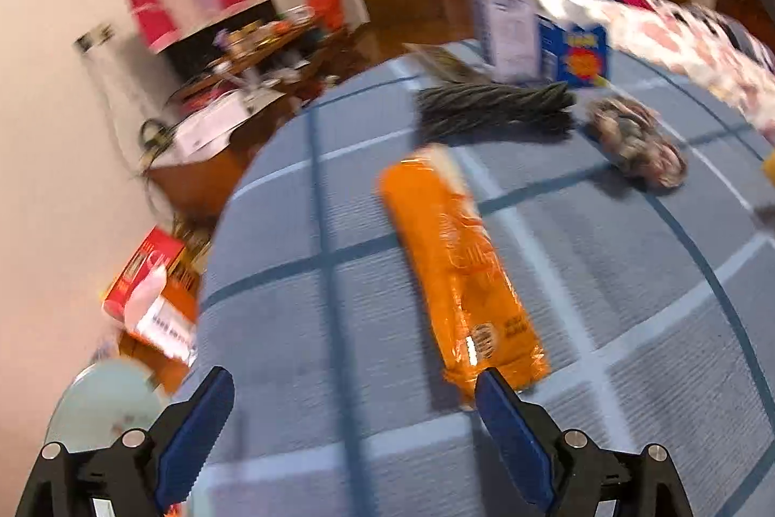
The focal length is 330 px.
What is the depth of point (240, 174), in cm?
103.9
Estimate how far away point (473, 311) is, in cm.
12.3
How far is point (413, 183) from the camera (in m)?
0.164
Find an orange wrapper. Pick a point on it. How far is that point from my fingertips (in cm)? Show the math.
Where the fingertips would meet: at (353, 368), depth ≈ 13.1 cm
Orange wrapper: at (480, 320), depth ≈ 12.0 cm
Ahead = object depth − fingertip depth = 12.0 − 13.1 = -1.1 cm
Right of the fingertips ≈ 4.9 cm
Down from the fingertips ≈ -2.0 cm
Total distance = √(ahead² + right² + down²) = √((-1.1)² + 4.9² + (-2.0)²) = 5.4 cm
